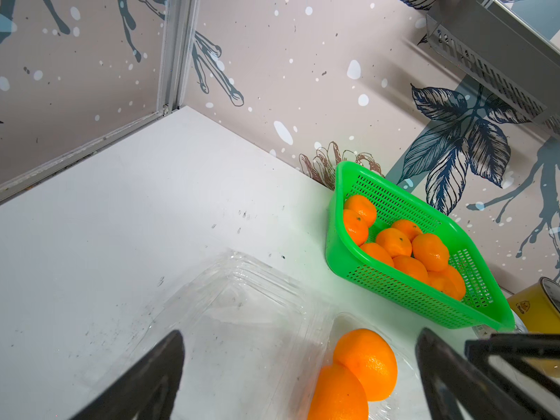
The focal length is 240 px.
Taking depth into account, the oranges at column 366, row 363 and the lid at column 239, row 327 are 6.1 inches apart.
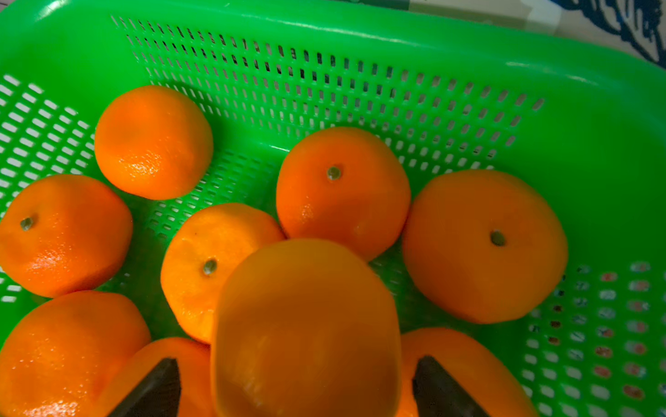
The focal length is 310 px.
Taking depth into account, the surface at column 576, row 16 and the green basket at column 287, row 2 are 6.0 inches apart.
